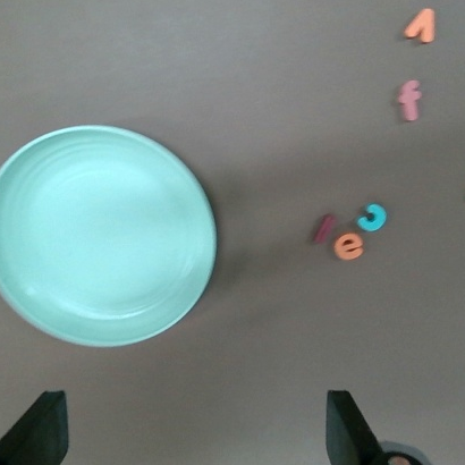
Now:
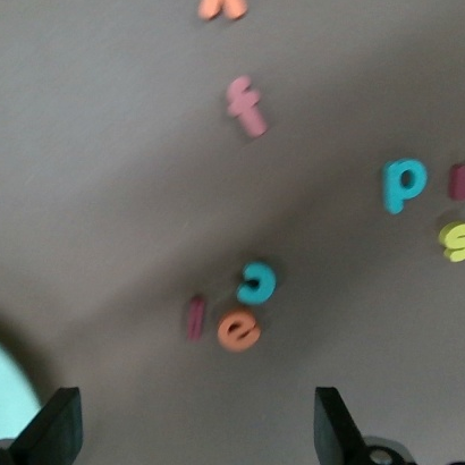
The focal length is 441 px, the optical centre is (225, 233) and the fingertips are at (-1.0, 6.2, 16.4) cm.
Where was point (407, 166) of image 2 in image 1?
out of view
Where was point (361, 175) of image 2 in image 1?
[463, 167]
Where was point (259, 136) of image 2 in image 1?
[410, 121]
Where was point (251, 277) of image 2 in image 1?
[371, 212]
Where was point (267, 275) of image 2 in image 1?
[381, 214]
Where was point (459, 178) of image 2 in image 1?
out of view
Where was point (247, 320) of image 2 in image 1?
[357, 240]
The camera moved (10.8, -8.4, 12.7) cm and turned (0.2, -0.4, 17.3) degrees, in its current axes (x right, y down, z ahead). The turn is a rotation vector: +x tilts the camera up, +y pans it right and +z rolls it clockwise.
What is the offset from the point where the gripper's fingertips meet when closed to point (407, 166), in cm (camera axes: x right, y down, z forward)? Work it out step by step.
In image 1: out of view, so can't triangulate
Depth by eye ~ 26.3 cm
Right of the camera = (x - centre x) * depth / focal length = (407 - 225) * 26.3 / 441 = 10.9 cm
Down from the camera = (y - centre y) * depth / focal length = (166 - 233) * 26.3 / 441 = -4.0 cm
From the fingertips = (right, down, depth) - fingertips = (10.9, -4.0, 26.3) - (-1.0, 6.2, 16.4) = (11.9, -10.2, 9.9) cm
Would closing now pinch that exact spot? no
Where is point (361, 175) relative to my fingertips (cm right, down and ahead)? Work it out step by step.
In image 1: (463, 167)
Lens distortion: small
Corrected for the turn = (463, 167) rotated by (-0.2, 0.4, -17.3) degrees = (436, 100)
Parallax in x = 436 - 361 = 75 px
Pixels from centre = 436 - 225 = 211 px
Depth = (focal length * move right - pixels from centre * move ahead) / parallax = (441 * 10.8 - 211 * 12.7) / 75 = (4762.8 - 2679.7) / 75 = 2083.1 / 75 = 27.8 cm
Right of the camera = (x - centre x) * depth / focal length = (361 - 225) * 27.8 / 441 = 8.6 cm
Down from the camera = (y - centre y) * depth / focal length = (175 - 233) * 27.8 / 441 = -3.7 cm
From the fingertips = (right, down, depth) - fingertips = (8.6, -3.7, 27.8) - (-1.0, 6.2, 16.4) = (9.6, -9.9, 11.4) cm
Would closing now pinch that exact spot? no
